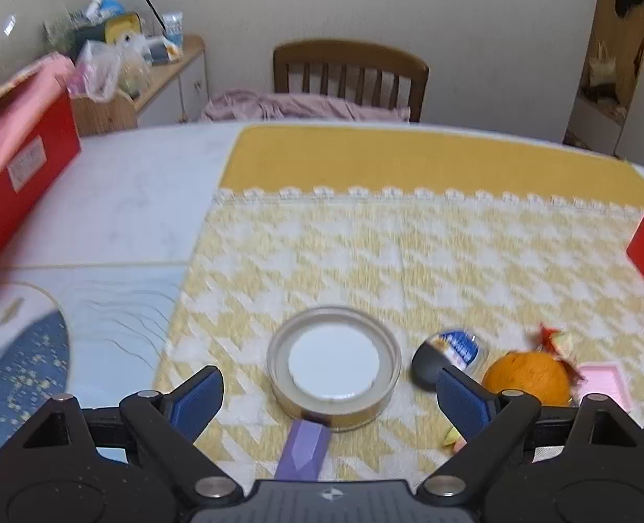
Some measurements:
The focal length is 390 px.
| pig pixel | No pig in view. |
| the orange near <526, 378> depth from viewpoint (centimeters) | 17.8 |
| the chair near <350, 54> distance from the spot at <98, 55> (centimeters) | 71.0 |
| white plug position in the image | Not in this picture. |
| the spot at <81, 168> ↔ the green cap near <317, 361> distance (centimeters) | No green cap visible. |
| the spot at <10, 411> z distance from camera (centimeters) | 19.7 |
